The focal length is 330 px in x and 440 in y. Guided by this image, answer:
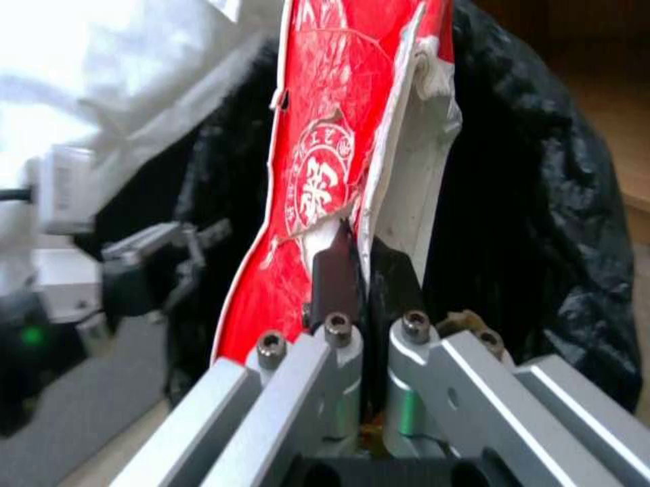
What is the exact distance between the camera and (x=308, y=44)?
159 millimetres

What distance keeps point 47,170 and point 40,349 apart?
0.088 metres

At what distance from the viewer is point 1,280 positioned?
1.552 ft

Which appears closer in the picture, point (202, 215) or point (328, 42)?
point (328, 42)

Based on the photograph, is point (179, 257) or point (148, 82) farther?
point (148, 82)

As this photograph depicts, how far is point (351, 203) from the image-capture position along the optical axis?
14.0 cm

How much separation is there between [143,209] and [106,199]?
0.063 metres

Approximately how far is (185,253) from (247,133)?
93 millimetres

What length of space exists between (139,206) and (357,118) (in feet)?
1.777

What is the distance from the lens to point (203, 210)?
0.270 meters

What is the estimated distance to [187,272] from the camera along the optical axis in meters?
0.249

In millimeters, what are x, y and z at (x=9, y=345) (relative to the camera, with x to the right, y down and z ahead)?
(-178, 42, 185)

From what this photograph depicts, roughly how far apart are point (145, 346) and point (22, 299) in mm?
486

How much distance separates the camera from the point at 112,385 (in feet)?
2.090

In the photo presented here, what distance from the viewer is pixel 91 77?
17.41 inches

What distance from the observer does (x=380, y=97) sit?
0.138 m

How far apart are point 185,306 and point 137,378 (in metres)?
0.508

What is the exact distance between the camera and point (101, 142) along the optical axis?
0.473m

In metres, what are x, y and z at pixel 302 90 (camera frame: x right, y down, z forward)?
(-0.011, -0.056, 0.159)

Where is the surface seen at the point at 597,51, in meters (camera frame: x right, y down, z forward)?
(0.496, -0.267, 0.599)

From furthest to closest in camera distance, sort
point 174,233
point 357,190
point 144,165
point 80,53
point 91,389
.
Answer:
1. point 91,389
2. point 144,165
3. point 80,53
4. point 174,233
5. point 357,190

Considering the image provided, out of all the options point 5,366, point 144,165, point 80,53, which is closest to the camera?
point 5,366

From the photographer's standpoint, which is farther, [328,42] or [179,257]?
[179,257]
